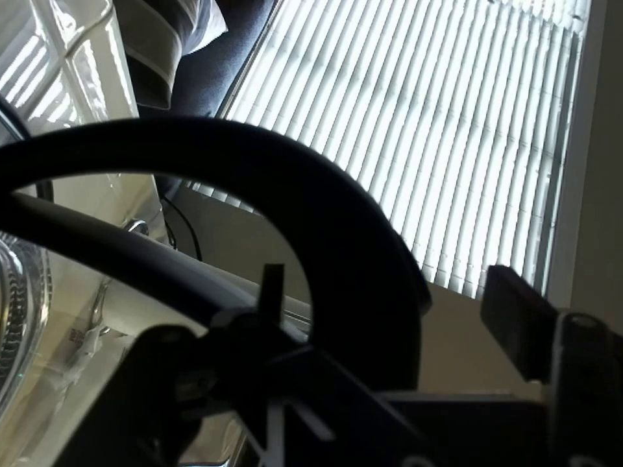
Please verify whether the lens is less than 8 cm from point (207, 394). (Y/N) N
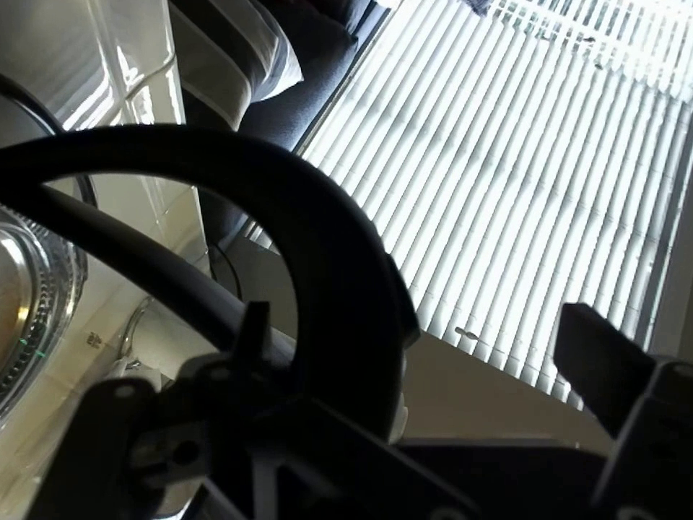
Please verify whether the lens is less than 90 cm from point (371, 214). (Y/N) N
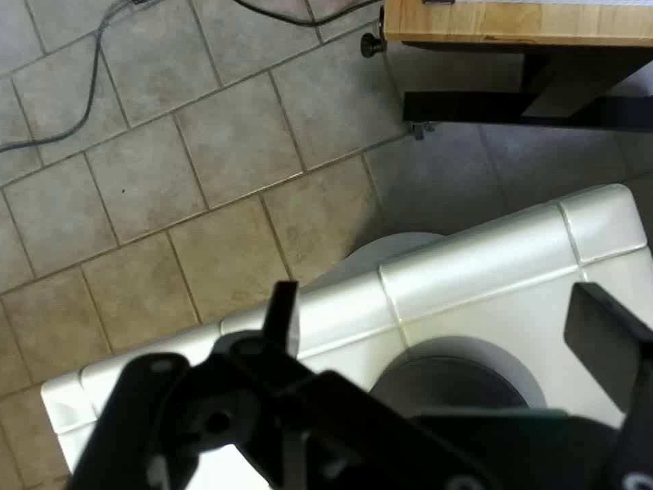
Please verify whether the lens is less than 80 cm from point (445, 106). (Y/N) N
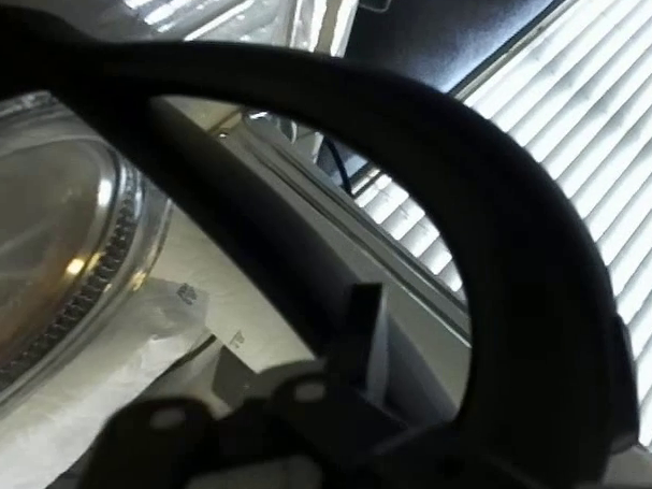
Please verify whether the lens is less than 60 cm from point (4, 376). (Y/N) Y
